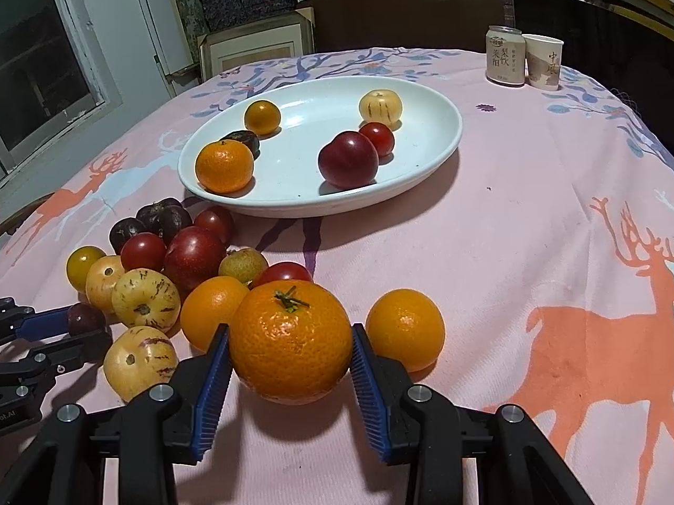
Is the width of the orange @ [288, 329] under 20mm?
no
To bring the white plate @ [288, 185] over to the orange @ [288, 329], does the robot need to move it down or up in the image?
down
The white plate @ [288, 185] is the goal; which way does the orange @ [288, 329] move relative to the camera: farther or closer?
farther
